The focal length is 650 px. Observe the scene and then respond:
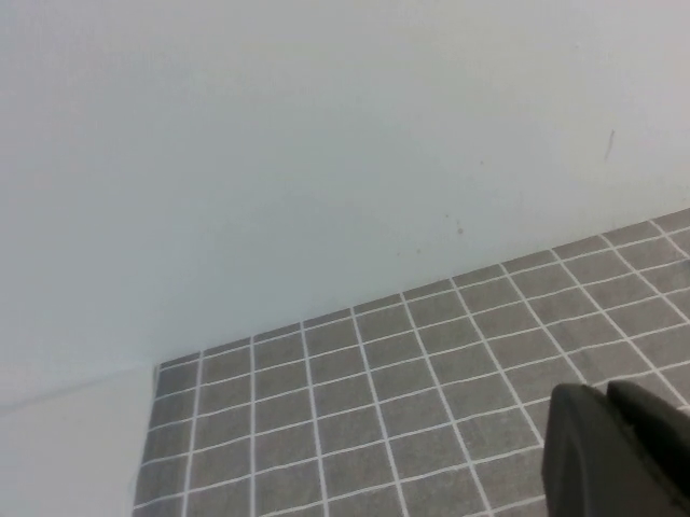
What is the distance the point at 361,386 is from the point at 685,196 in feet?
1.195

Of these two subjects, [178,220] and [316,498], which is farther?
[178,220]

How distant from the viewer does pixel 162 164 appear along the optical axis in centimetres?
51.5

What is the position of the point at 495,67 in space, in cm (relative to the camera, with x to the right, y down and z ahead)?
(12.3, -16.0, 52.1)

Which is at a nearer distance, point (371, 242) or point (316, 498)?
point (316, 498)

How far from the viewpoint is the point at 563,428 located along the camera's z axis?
0.103 m

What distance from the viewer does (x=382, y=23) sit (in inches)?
19.10

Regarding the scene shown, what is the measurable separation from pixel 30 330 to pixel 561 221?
1.627 feet

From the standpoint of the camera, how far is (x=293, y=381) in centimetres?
55.8

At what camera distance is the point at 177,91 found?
484mm

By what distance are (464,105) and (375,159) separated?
0.084 metres

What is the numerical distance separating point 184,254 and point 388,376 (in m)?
0.205

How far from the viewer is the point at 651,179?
608mm

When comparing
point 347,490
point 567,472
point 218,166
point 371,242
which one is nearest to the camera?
point 567,472

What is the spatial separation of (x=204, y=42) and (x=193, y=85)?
0.033 m

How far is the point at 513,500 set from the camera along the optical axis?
0.403 meters

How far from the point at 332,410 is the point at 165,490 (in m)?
0.136

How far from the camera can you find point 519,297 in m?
0.587

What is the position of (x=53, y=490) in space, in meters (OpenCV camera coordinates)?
(-0.224, 0.175, 0.512)

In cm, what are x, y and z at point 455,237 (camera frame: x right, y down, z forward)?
(10.7, -2.8, 60.8)

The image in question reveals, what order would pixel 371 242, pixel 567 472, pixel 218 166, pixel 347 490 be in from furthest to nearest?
pixel 371 242 > pixel 218 166 > pixel 347 490 > pixel 567 472

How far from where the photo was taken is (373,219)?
1.906ft

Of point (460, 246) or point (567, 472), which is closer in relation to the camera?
point (567, 472)
